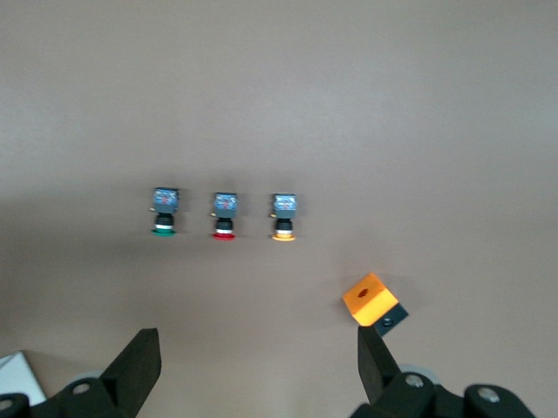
Operator: Tell me the gap between the fingertips and the green-capped button near x=163, y=213.
A: 25.2 inches
B: 17.0 inches
Robot: B: 17.0 inches
Operator: Looking down the gripper's axis, how far ahead of the tips is the orange cube near x=370, y=297?
A: 14.8 inches
B: 40.0 inches
C: 24.3 inches
Robot: A: 14.8 inches
